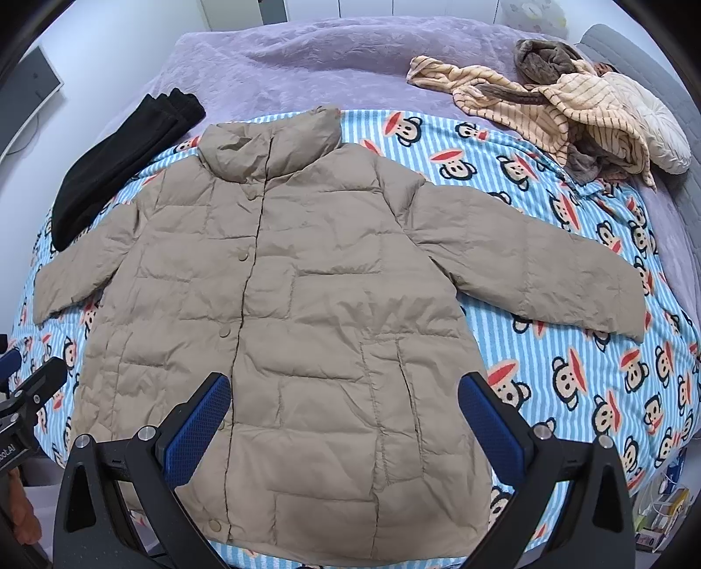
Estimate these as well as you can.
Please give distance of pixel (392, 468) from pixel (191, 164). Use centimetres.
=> 51.4 centimetres.
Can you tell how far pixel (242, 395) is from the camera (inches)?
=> 10.0 inches.
